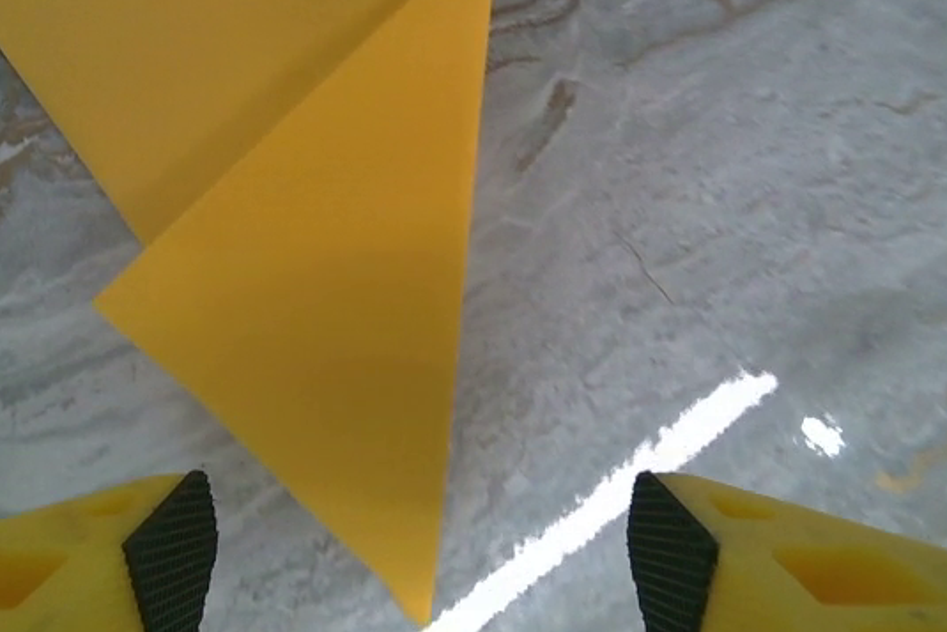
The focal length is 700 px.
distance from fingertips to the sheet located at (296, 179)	0.055 metres
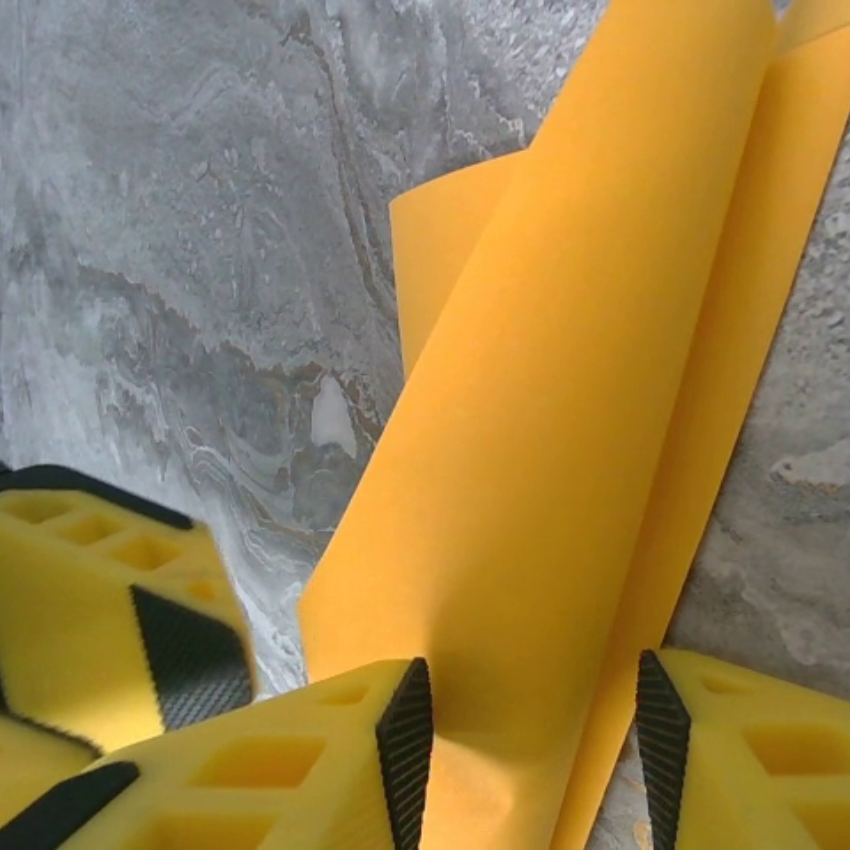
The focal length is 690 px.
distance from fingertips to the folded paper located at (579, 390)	0.042 metres
